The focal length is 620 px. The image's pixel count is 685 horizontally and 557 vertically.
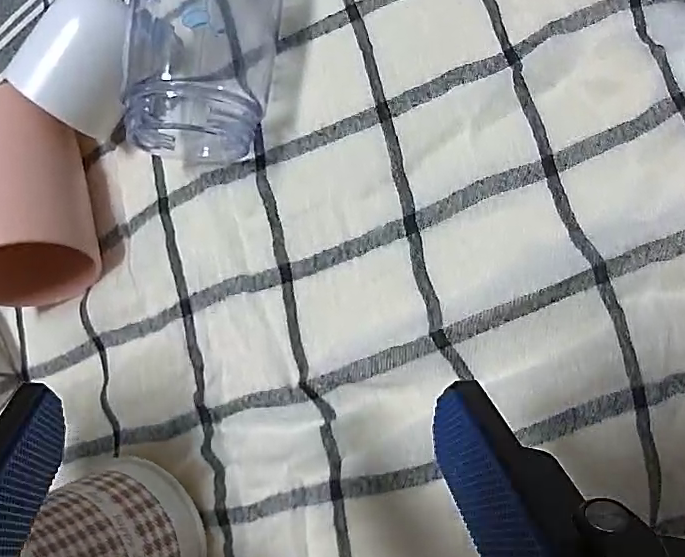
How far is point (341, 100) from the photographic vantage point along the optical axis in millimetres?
266

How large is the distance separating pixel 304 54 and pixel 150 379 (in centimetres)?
17.1

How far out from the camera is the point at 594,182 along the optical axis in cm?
21.8

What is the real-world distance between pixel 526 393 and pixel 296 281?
4.19 inches

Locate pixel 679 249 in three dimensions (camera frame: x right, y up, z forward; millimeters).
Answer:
(124, 8, 201)

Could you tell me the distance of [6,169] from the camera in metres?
0.259

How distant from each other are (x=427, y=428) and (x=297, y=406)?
0.056 meters

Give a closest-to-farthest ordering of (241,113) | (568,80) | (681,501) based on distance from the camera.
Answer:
(681,501) < (568,80) < (241,113)

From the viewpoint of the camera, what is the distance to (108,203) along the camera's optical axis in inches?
12.16

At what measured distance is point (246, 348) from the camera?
265mm

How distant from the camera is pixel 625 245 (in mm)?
210

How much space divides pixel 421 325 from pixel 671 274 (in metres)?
0.098

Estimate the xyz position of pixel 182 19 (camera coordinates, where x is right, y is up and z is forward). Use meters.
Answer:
(-0.063, 0.104, 0.226)

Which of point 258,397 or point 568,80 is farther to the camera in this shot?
point 258,397

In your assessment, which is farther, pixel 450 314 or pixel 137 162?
pixel 137 162

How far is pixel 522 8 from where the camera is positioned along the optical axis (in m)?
0.238

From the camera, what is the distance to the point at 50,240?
0.253 m

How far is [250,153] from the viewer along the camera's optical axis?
0.919 ft

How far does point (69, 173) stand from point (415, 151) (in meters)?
0.167

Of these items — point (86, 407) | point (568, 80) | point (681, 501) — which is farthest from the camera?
point (86, 407)

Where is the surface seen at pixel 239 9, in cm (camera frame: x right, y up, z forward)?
(-4.0, 11.1, 23.4)

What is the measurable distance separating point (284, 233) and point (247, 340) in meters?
0.049

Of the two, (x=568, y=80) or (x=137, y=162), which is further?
(x=137, y=162)
